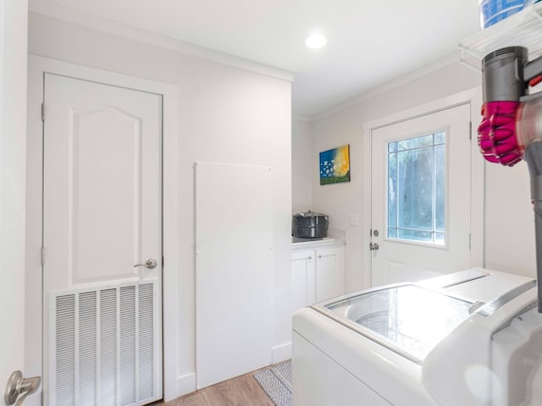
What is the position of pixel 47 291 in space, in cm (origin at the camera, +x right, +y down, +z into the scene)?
(-123, 49, 163)

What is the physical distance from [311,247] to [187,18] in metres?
2.09

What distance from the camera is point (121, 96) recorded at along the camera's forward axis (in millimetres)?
1789

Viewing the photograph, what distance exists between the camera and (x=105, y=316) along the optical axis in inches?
68.8

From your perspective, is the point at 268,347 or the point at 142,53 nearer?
the point at 142,53

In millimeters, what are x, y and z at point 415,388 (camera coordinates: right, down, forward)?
(327, 419, 624)

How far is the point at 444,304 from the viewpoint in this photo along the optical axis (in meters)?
1.12

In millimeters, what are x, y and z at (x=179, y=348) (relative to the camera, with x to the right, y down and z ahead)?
(-612, 987, 1944)

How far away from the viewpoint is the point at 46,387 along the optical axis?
1.61 m

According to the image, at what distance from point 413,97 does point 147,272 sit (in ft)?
7.88

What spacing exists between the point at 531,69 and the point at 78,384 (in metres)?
2.31

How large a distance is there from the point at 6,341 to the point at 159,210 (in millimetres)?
1333

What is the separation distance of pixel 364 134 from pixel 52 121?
2410 millimetres

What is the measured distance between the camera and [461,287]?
4.28 feet

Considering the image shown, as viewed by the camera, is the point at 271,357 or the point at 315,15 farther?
the point at 271,357

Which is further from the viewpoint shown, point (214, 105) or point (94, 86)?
point (214, 105)

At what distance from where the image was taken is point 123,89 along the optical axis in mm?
1799

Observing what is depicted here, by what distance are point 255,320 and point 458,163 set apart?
190 cm

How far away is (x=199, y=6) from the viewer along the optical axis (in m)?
1.58

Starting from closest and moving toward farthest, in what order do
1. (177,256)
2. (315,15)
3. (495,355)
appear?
1. (495,355)
2. (315,15)
3. (177,256)

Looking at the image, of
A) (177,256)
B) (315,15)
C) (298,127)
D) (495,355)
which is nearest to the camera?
(495,355)

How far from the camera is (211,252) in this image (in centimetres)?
204

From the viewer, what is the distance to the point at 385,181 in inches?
100
